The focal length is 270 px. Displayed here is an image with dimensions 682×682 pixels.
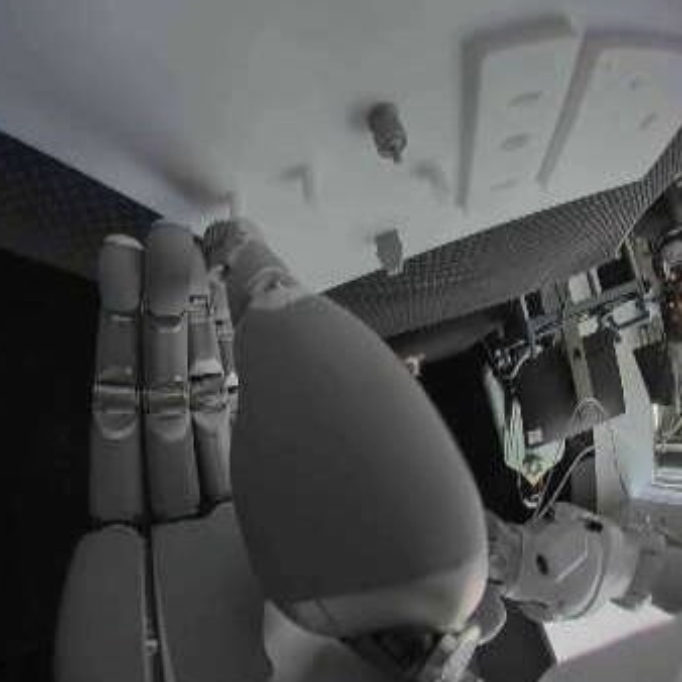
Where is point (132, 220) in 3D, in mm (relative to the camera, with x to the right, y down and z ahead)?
(-118, -56, 118)

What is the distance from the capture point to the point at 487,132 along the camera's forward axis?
0.114 metres

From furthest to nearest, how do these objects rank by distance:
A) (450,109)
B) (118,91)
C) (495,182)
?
(495,182), (450,109), (118,91)

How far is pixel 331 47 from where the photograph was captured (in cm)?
7.3

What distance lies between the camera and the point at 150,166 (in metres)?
0.091

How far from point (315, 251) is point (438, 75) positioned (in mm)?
135

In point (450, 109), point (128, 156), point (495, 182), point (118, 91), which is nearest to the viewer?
point (118, 91)

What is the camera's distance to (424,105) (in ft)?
0.340

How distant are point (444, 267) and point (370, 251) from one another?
0.416 ft

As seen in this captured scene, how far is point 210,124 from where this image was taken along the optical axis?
86 millimetres

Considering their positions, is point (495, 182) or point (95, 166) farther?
point (495, 182)

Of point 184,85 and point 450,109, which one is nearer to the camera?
point 184,85

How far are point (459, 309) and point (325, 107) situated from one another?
500mm

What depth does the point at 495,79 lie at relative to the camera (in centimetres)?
8.6

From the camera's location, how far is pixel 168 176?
10.0cm

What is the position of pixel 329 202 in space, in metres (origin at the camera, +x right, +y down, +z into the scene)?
(-0.005, -0.066, 0.155)

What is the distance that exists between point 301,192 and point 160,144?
3.03 inches

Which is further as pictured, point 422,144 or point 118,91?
point 422,144

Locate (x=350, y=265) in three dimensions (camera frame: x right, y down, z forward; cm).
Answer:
(0.9, -5.4, 24.1)

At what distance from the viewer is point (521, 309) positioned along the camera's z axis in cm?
98.0

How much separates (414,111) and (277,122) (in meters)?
0.062

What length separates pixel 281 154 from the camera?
4.43 inches

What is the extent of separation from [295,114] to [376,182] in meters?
0.064
